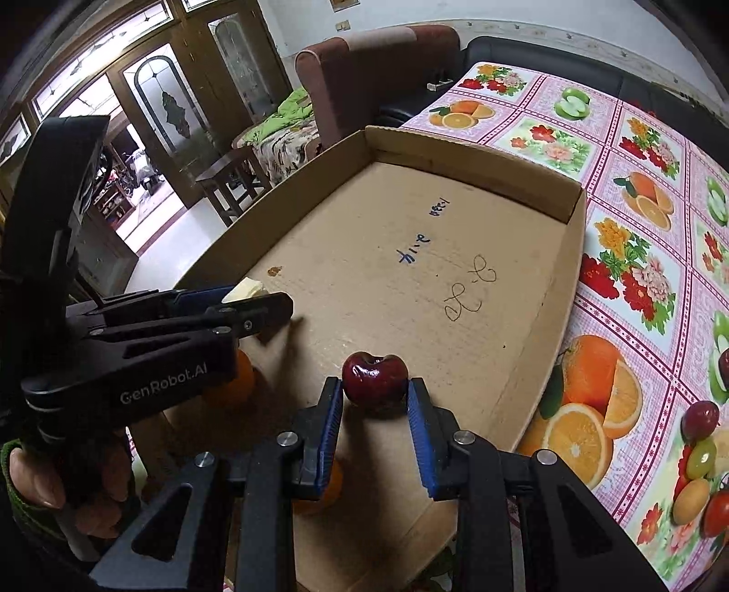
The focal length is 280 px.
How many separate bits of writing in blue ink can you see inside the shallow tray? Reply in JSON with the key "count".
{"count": 2}

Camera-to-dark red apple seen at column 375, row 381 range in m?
0.113 m

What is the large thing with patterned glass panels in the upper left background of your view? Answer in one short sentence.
It is a dark-framed door standing partly open.

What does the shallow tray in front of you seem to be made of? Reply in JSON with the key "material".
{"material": "cardboard"}

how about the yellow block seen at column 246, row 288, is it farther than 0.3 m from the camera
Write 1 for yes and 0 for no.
0

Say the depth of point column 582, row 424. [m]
0.105 m

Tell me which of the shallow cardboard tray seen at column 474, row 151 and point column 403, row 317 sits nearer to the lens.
Point column 403, row 317

